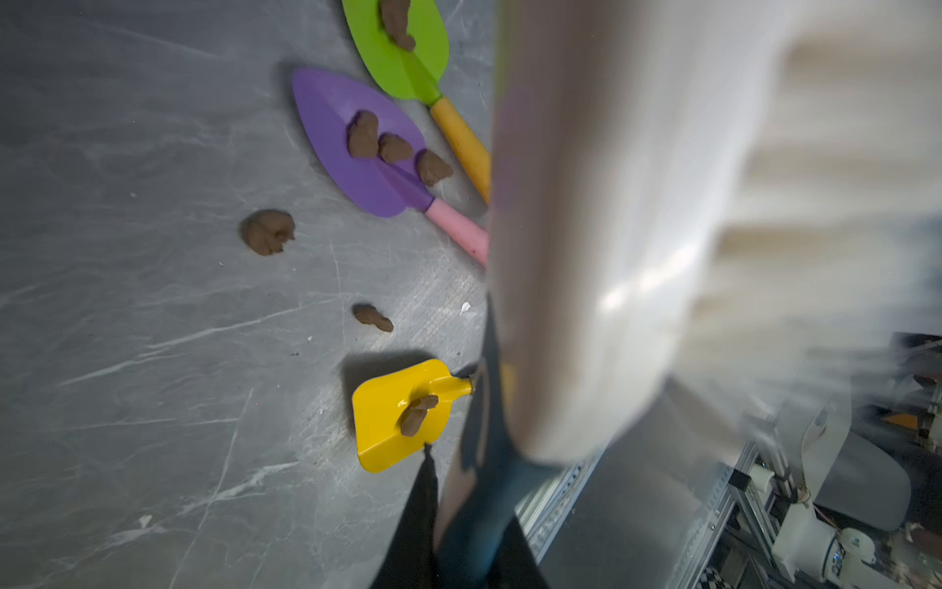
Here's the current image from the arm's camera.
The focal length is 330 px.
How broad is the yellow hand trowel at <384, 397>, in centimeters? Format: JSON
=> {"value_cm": 9.3}
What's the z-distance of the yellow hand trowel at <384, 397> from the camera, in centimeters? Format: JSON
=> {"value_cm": 25.5}
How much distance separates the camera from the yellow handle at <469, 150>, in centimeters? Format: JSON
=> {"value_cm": 25.1}
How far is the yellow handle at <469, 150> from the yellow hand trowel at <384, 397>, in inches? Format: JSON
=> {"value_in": 7.4}
